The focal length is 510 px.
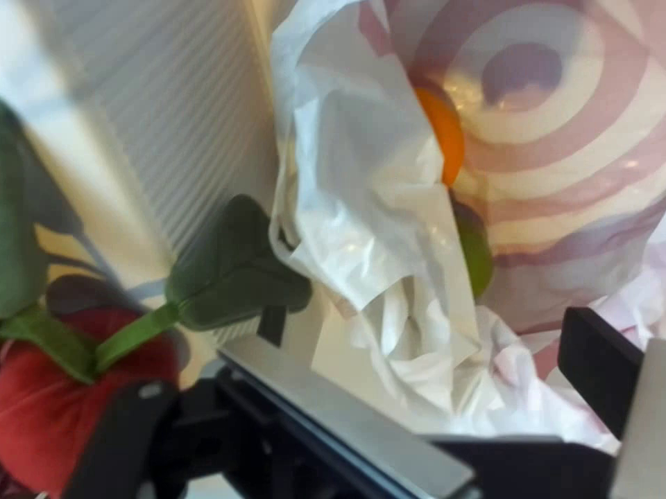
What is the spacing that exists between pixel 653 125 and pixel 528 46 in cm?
9.3

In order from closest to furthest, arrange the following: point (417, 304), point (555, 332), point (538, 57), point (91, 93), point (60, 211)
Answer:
1. point (91, 93)
2. point (60, 211)
3. point (417, 304)
4. point (538, 57)
5. point (555, 332)

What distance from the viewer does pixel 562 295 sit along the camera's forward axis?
40.0cm

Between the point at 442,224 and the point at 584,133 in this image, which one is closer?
the point at 442,224

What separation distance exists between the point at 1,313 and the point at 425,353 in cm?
18.4

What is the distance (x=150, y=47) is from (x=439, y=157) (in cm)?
13.8

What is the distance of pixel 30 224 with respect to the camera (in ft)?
0.623

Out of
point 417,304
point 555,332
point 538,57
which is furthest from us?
point 555,332

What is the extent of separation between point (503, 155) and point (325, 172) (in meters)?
0.168

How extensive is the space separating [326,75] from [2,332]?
0.167 metres

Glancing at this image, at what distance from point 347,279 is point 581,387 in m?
0.103

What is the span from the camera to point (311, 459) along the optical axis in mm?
88

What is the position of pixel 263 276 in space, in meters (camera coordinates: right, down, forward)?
(-0.032, 0.012, 0.235)

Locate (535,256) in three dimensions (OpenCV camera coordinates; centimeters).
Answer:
(15.2, 0.5, 38.1)

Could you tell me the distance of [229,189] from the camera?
10.58 inches

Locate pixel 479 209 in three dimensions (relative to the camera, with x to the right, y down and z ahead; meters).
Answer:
(0.105, -0.028, 0.364)

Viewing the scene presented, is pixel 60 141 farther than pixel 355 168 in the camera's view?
No

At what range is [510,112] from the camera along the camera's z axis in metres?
0.315

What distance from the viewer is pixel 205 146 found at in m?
0.246

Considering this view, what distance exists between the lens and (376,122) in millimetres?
233

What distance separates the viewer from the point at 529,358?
0.277 meters

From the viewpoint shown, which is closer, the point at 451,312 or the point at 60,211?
the point at 60,211

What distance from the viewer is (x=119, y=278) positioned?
23.1cm
